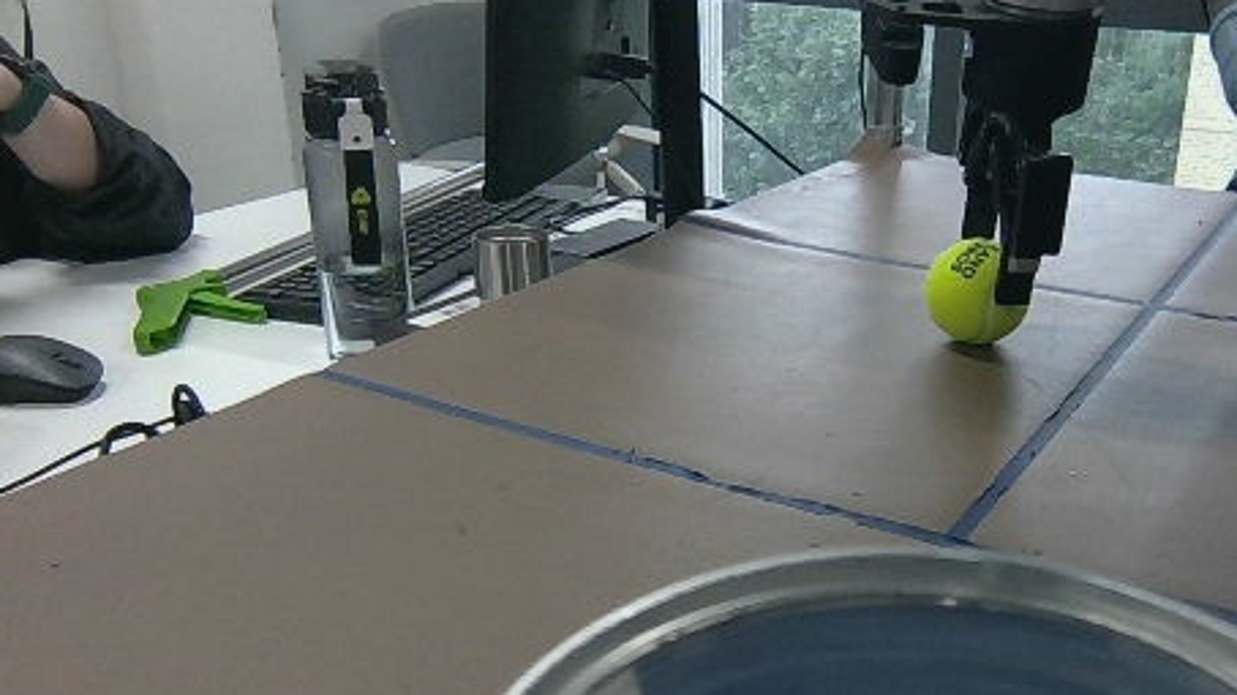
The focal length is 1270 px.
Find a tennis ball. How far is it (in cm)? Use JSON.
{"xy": [963, 273], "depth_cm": 78.3}
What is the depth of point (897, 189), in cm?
121.2
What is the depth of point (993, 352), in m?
0.81
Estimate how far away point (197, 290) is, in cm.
113.5
